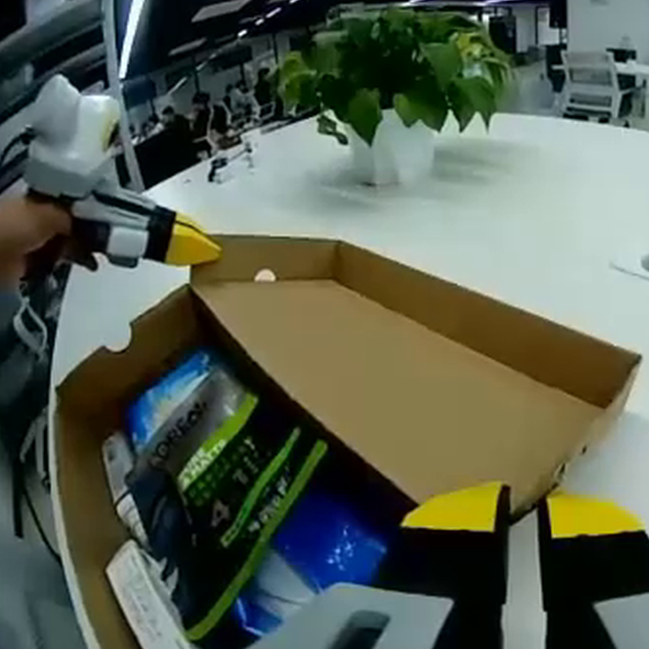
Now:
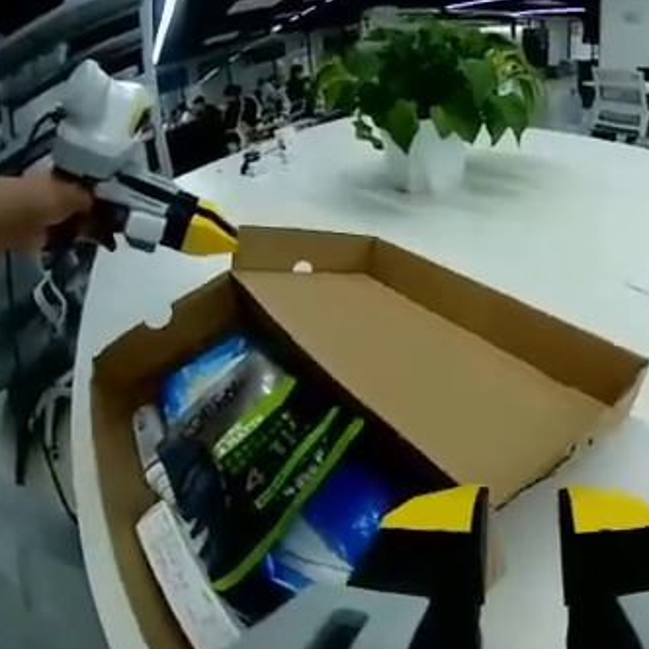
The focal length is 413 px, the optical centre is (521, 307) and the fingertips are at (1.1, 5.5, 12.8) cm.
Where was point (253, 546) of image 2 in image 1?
[223, 589]
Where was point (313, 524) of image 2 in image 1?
[287, 558]
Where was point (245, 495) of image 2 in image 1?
[211, 532]
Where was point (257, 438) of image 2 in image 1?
[219, 467]
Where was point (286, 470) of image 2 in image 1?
[249, 502]
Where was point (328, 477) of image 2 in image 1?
[293, 509]
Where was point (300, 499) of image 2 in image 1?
[265, 535]
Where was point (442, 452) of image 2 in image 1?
[411, 474]
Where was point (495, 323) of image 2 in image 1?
[469, 325]
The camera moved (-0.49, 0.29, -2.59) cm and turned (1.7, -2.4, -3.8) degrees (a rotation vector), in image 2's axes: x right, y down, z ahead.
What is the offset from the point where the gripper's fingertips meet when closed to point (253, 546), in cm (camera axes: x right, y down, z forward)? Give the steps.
In image 1: (223, 589)
Lens distortion: too large to triangulate
Depth by eye ≈ 13.5 cm
Right of the camera ≈ -12.3 cm
Down from the camera ≈ 10.9 cm
From the fingertips = (right, down, depth) − fingertips = (-12.3, 10.9, 13.5) − (1.1, 5.5, 12.8) = (-13.4, 5.4, 0.7) cm
Is that point where the fingertips would close? no
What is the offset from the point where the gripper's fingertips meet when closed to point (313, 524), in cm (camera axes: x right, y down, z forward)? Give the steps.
In image 1: (287, 558)
Lens distortion: too large to triangulate
Depth by eye ≈ 16.7 cm
Right of the camera ≈ -10.4 cm
Down from the camera ≈ 10.9 cm
From the fingertips = (right, down, depth) − fingertips = (-10.4, 10.9, 16.7) − (1.1, 5.5, 12.8) = (-11.5, 5.4, 3.9) cm
Is that point where the fingertips would close? no
